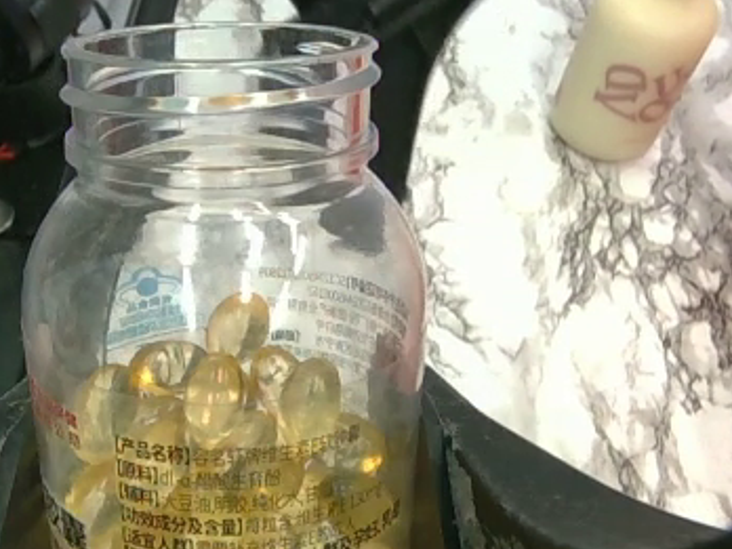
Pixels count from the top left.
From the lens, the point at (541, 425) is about 48.4 cm away.
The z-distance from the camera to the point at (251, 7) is 67.9 cm.
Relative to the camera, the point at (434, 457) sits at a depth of 10.3 cm.
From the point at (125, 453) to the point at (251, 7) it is 64.3 cm.
